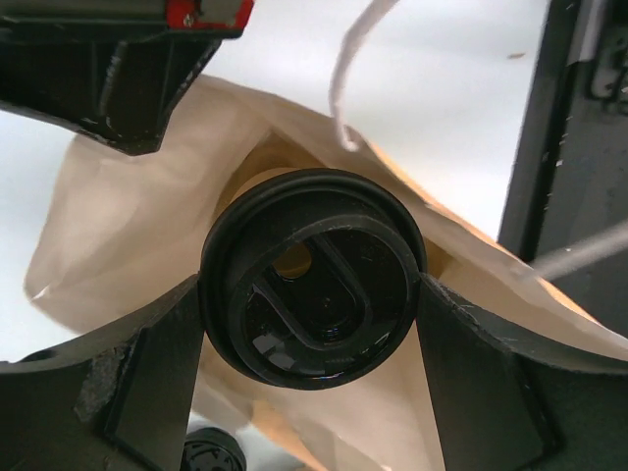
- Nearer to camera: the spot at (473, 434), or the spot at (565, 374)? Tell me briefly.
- the spot at (565, 374)
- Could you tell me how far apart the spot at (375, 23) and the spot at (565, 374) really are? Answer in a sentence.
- I get 38.5cm.
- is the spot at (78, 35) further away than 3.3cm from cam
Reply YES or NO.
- YES
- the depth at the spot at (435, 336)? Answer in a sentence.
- It's roughly 12.4cm from the lens.
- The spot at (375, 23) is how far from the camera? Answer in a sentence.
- I'd estimate 36.8cm.
